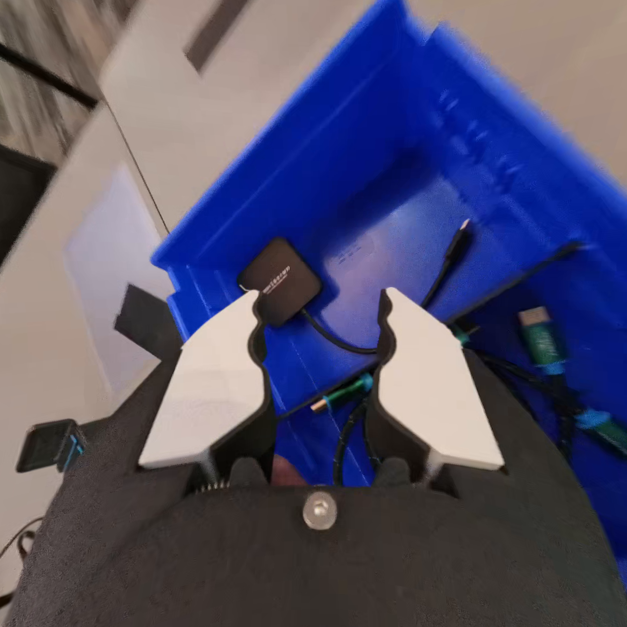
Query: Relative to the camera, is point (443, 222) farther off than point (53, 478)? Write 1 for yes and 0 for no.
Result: 0
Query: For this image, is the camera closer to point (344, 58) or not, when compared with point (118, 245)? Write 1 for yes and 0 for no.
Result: 1
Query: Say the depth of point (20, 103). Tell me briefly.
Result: Looks like 220.3 cm.
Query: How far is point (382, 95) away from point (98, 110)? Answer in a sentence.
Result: That's roughly 50.0 cm.
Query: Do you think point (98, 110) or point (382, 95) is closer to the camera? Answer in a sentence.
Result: Point (382, 95) is the nearer one.
